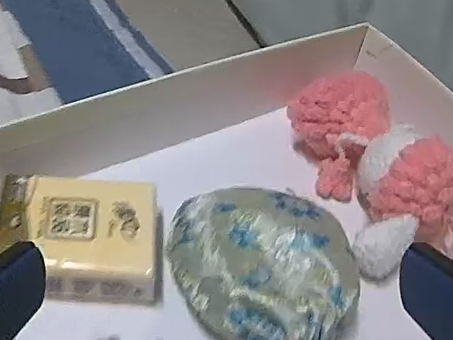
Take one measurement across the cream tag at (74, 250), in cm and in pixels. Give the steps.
Actual span: about 5.6 cm
Endpoints: (72, 301), (79, 179)
Span in the image = sqrt((79 - 72)^2 + (301 - 179)^2) = 122 px
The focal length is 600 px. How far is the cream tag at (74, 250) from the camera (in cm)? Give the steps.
Distance from the camera = focal length * actual span / span in the image = 600 * 5.6 / 122 = 27.5 cm
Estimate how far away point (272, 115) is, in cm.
35.8
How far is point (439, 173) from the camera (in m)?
0.279
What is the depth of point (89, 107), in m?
0.284
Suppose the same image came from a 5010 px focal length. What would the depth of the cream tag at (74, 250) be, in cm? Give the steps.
Distance from the camera = focal length * actual span / span in the image = 5010 * 5.6 / 122 = 230.0 cm
